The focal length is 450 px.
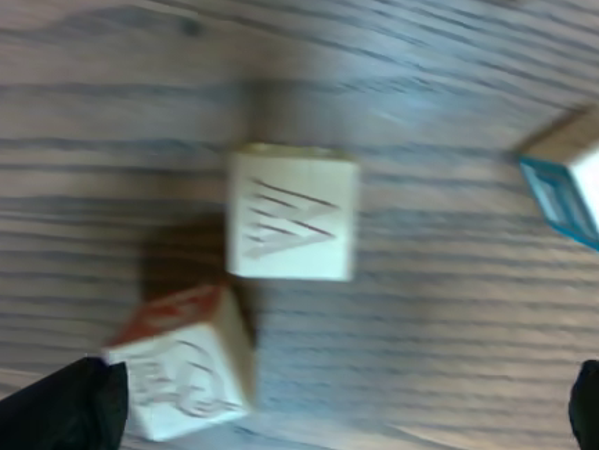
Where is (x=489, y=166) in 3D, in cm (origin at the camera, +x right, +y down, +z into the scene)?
(6.0, -1.8, 13.8)

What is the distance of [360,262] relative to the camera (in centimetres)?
14.6

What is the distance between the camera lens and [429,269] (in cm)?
14.7

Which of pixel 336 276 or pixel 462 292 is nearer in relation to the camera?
pixel 336 276

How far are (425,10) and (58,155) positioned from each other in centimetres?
11.4

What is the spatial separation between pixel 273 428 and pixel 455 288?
0.08 m

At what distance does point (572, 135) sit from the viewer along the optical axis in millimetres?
125

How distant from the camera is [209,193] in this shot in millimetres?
139

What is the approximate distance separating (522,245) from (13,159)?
16.0cm

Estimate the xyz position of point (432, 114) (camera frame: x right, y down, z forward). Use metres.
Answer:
(0.040, -0.034, 0.134)

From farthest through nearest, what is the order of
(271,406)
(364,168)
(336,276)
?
(271,406) → (364,168) → (336,276)

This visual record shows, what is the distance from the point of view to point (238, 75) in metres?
0.13

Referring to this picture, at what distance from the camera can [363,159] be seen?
0.14 metres

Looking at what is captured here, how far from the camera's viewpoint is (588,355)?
15.7cm

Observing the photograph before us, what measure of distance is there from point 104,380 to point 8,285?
0.238ft

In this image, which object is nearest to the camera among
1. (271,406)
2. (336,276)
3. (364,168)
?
(336,276)

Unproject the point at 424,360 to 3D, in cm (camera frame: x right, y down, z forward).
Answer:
(4.4, 4.8, 15.6)

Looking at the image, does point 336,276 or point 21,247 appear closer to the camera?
point 336,276

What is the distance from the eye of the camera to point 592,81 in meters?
0.13

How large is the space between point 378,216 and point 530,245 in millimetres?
54

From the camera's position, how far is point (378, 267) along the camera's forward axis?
14.7 cm

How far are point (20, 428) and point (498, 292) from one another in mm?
137

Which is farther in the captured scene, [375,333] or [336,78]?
[375,333]
